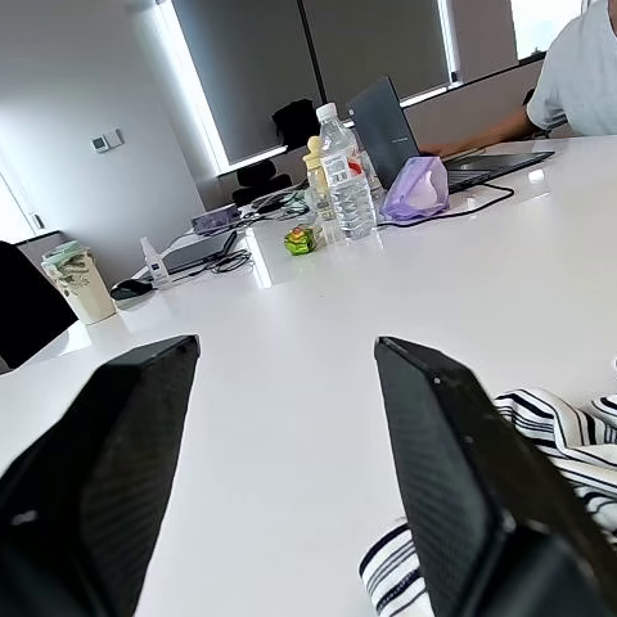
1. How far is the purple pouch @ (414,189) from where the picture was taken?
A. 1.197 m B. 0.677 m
B.
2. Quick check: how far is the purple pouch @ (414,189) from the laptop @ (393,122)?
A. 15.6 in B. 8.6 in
B.
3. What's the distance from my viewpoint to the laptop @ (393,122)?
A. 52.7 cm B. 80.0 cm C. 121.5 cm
B.
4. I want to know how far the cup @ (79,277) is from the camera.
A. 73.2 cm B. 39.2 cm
A.
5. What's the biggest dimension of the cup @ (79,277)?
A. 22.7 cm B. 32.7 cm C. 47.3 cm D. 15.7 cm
D.
